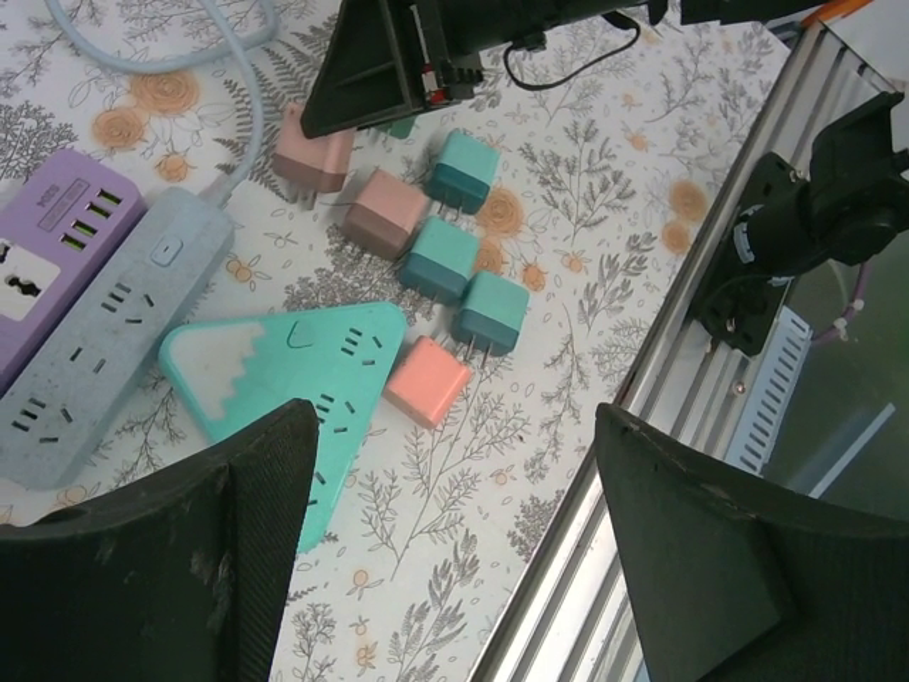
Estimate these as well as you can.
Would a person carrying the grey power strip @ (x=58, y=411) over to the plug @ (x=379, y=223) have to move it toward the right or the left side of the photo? right
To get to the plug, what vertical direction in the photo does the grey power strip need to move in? up
